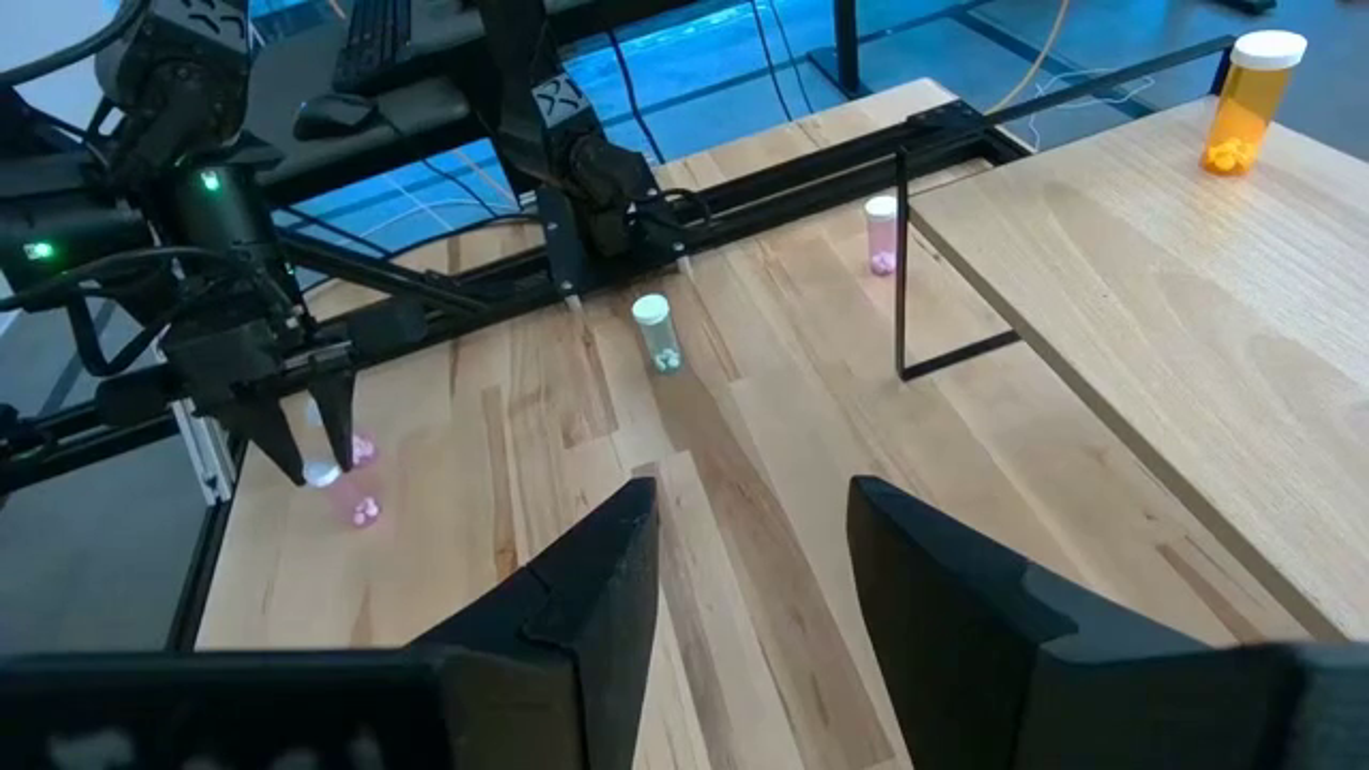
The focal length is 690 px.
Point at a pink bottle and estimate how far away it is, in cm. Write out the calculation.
Location: (878, 221)
Edge pixels: (879, 195), (886, 274)
Size in the image = √((886 − 879)² + (274 − 195)²) = 79 px
True size ≈ 6.4 cm
Distance = focal length × true size / size in the image = 690 × 6.4 / 79 = 55.9 cm
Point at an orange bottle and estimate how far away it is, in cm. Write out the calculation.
Location: (1267, 54)
Edge pixels: (1224, 89), (1273, 111)
Size in the image = √((1273 − 1224)² + (111 − 89)²) = 54 px
True size ≈ 2.4 cm
Distance = focal length × true size / size in the image = 690 × 2.4 / 54 = 30.7 cm
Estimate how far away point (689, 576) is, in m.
0.419
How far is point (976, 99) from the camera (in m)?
2.313
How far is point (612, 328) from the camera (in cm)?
59.5
